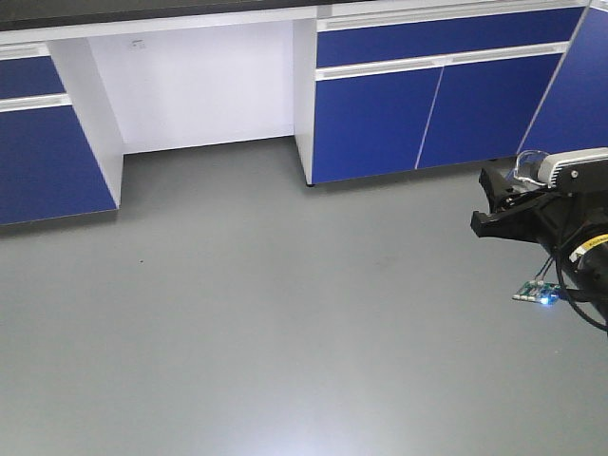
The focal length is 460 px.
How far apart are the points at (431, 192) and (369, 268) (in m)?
0.440
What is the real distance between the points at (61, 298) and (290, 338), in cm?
77.0
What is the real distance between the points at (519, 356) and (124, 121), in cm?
157.0
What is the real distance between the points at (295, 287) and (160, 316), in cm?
43.6
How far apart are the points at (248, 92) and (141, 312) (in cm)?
87.9
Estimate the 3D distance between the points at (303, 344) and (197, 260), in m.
0.473
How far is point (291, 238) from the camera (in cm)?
163.2
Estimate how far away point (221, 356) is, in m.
1.360
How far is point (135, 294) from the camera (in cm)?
150.9
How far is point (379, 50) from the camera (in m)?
1.325
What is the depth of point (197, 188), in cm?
179.5
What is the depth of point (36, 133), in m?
1.294
